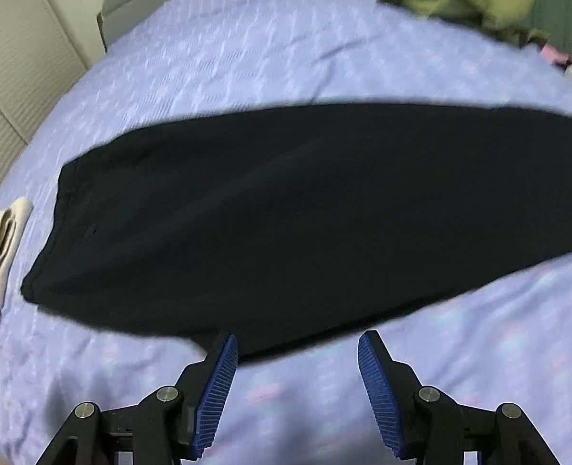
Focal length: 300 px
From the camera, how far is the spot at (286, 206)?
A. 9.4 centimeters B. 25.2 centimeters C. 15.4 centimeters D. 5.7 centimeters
B. 25.2 centimeters
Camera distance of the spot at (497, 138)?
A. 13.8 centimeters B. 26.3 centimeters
B. 26.3 centimeters
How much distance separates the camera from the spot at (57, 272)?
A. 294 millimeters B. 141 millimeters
A. 294 millimeters
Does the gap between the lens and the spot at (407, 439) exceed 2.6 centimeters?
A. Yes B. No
A. Yes
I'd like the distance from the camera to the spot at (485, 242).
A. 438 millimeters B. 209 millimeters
B. 209 millimeters
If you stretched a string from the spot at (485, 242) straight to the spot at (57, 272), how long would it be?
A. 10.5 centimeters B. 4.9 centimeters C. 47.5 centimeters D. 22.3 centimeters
C. 47.5 centimeters
